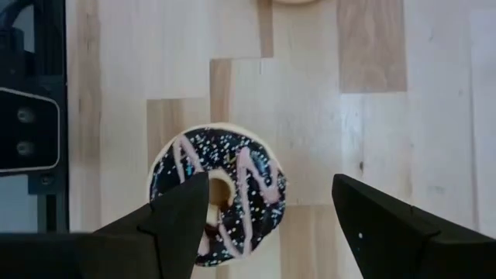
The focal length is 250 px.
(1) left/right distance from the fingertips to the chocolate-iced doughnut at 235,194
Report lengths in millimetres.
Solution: 18 millimetres left
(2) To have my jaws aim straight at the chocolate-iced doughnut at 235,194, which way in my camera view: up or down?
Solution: down
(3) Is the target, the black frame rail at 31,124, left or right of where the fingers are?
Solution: left
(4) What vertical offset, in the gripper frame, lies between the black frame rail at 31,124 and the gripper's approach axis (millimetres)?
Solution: 16 millimetres up
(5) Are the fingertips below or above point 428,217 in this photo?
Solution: above
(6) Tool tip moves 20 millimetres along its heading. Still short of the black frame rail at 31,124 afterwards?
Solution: yes
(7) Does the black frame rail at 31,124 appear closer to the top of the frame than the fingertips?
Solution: yes
